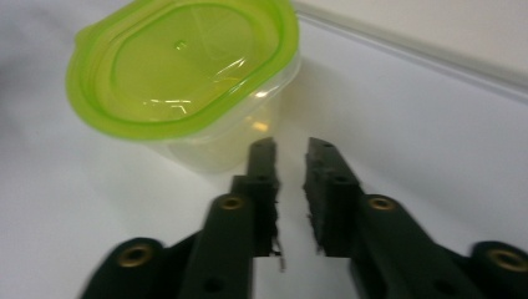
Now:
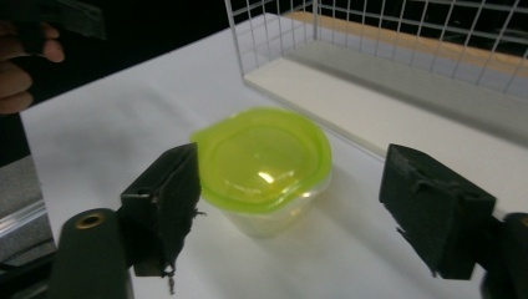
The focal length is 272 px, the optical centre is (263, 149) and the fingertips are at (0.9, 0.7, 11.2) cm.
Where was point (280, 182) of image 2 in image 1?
[224, 80]
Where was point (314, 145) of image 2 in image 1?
[270, 16]
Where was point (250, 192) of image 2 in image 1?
[177, 105]
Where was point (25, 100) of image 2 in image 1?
out of view
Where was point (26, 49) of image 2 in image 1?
out of view
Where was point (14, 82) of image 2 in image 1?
out of view
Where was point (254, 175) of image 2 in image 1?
[182, 77]
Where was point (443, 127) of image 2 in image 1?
out of view
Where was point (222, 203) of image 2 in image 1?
[132, 131]
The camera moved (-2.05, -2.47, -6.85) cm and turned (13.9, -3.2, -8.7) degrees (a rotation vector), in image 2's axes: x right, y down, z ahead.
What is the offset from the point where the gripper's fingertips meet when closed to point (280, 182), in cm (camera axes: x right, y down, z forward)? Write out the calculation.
Same point in image 1: (224, 80)
Lens distortion: small
With the camera's turn undone = (224, 80) rotated by (-13.9, 3.2, 8.7) degrees = (246, 144)
Shift in y = 144 - 182 = -38 px
Pixels from centre = 144 - 149 = -5 px
Depth = (focal length · move down - pixels from centre · move ahead) / shift = (272 · (-2.47) - (-5) · (-6.85)) / (-38) = (-671.84 - 34.25) / (-38) = -706.09 / (-38) = 18.6 cm
Right of the camera = (x - centre x) · depth / focal length = (280 - 263) · 18.6 / 272 = 1.2 cm
Down from the camera = (y - centre y) · depth / focal length = (182 - 149) · 18.6 / 272 = 2.3 cm
From the fingertips = (right, down, depth) - fingertips = (1.2, 2.3, 18.6) - (0.9, 0.7, 11.2) = (0.3, 1.6, 7.4) cm
Would closing now pinch that exact spot? no
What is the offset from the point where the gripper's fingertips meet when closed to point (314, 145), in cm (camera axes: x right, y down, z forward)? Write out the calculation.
Same point in image 1: (270, 16)
Lens distortion: small
With the camera's turn undone = (270, 16) rotated by (-13.9, 3.2, 8.7) degrees = (298, 93)
Shift in y = 93 - 145 = -52 px
Pixels from centre = 93 - 149 = -56 px
Depth = (focal length · move down - pixels from centre · move ahead) / shift = (272 · (-2.47) - (-56) · (-6.85)) / (-52) = (-671.84 - 383.6) / (-52) = -1055.44 / (-52) = 20.3 cm
Right of the camera = (x - centre x) · depth / focal length = (314 - 263) · 20.3 / 272 = 3.8 cm
Down from the camera = (y - centre y) · depth / focal length = (145 - 149) · 20.3 / 272 = -0.3 cm
From the fingertips = (right, down, depth) - fingertips = (3.8, -0.3, 20.3) - (0.9, 0.7, 11.2) = (2.9, -1.0, 9.1) cm
Would closing now pinch that exact spot? no
